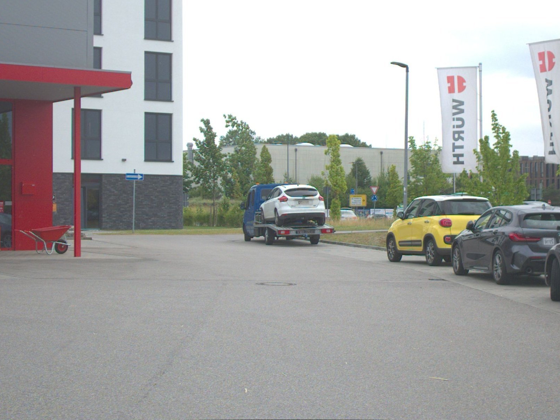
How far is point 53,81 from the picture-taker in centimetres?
2737

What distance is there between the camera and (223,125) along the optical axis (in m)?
73.9

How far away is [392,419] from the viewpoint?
822 cm

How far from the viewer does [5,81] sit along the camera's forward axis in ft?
90.4

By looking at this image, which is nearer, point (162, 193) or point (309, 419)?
point (309, 419)

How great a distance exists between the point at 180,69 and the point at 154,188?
21.5 feet

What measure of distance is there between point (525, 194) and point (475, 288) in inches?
785

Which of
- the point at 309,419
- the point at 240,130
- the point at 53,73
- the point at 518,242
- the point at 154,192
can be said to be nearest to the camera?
the point at 309,419

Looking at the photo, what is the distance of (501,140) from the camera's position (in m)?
39.9

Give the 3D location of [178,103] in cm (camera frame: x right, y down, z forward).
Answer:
(-539, -563, 6366)

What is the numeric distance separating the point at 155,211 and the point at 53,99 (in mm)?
30795

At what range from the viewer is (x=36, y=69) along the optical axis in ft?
89.0

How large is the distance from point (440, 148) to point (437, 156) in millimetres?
683

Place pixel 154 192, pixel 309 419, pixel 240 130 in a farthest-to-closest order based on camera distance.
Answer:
pixel 240 130 → pixel 154 192 → pixel 309 419

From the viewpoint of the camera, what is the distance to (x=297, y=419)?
8.15 m

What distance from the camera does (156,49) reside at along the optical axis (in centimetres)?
6289

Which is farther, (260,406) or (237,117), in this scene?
(237,117)

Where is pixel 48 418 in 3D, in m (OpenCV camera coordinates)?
(-1.57, 1.40, 8.15)

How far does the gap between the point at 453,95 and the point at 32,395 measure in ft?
121

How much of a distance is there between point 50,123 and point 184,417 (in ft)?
81.8

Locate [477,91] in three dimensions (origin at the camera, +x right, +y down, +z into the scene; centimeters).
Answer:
(731, -436, 4437)

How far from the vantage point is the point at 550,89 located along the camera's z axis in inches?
1516

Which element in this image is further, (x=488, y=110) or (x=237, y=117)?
(x=237, y=117)
